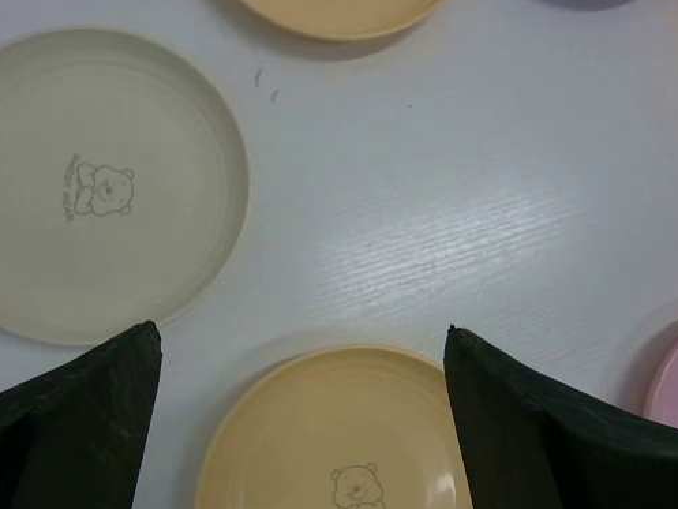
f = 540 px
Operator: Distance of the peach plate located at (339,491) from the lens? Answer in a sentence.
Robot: I'd say 336 millimeters.
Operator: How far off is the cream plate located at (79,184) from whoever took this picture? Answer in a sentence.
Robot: It's roughly 339 millimeters from the lens.
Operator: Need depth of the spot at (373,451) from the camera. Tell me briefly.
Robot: 342 millimeters from the camera.
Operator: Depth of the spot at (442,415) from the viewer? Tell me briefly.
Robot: 350 millimeters from the camera.
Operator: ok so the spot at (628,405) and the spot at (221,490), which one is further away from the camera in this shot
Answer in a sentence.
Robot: The spot at (628,405) is the farther one.
